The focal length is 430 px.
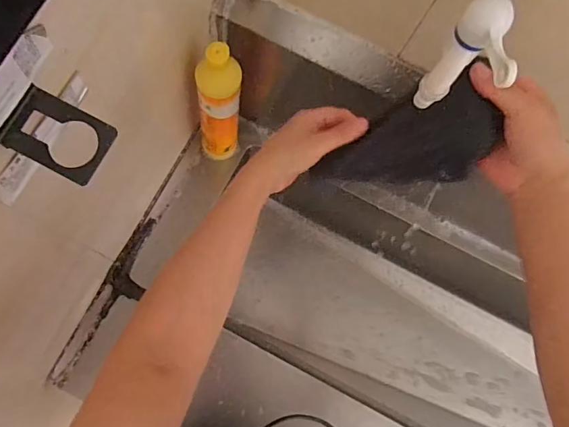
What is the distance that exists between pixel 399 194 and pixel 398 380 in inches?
15.69

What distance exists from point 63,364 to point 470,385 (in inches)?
31.20

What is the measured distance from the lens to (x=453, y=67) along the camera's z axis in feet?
1.193

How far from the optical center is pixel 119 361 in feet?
0.986

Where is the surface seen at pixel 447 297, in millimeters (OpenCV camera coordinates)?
(335, 182, 934)

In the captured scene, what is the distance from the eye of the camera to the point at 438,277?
3.043 feet

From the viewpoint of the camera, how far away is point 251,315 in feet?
2.844

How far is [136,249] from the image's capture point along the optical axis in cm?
66.7

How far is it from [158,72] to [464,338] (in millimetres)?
793

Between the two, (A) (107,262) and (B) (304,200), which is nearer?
(A) (107,262)

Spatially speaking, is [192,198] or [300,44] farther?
[192,198]

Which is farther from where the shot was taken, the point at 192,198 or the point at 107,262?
the point at 192,198

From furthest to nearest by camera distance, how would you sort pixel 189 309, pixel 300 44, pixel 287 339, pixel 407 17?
1. pixel 287 339
2. pixel 300 44
3. pixel 407 17
4. pixel 189 309

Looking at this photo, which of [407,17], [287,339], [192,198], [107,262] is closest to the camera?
[407,17]

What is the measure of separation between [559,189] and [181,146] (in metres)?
0.517

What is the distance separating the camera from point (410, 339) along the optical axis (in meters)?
0.915

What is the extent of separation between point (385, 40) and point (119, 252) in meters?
0.467

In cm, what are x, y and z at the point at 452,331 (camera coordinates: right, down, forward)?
(34.8, 25.4, 93.0)

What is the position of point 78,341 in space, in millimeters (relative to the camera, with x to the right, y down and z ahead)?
(-316, 198, 607)

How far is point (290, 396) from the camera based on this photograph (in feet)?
2.105

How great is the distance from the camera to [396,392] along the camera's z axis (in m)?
0.877

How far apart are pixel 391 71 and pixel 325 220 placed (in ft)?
1.506

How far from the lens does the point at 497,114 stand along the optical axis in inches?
15.58
